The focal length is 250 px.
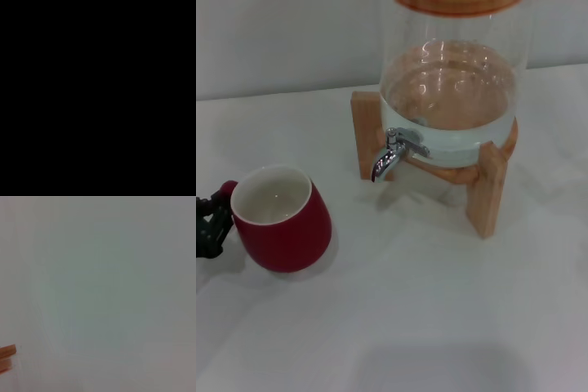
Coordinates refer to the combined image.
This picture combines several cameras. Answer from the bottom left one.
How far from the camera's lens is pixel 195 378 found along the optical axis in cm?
40.2

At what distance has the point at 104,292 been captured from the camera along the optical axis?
44.4 cm

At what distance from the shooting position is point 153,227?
0.41 meters

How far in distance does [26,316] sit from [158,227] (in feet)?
0.98

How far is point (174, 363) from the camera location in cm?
41.1

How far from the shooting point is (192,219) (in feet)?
1.30

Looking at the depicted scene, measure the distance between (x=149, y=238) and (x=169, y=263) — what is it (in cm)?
5.4

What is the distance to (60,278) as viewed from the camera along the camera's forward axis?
46.9 cm

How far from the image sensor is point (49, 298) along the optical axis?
1.569 feet

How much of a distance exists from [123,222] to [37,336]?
27.0 cm

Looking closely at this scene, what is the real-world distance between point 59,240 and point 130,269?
147mm

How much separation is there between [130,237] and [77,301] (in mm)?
151

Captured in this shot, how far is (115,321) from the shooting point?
43.9 cm

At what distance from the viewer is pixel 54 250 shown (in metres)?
0.47

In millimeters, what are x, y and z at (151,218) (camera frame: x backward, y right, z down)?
(-416, 89, -125)

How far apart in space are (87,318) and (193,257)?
0.21 metres

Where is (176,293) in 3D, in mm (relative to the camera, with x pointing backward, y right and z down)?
(-407, 128, 0)

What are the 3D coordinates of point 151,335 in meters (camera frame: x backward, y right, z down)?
(-0.421, 0.091, 0.070)
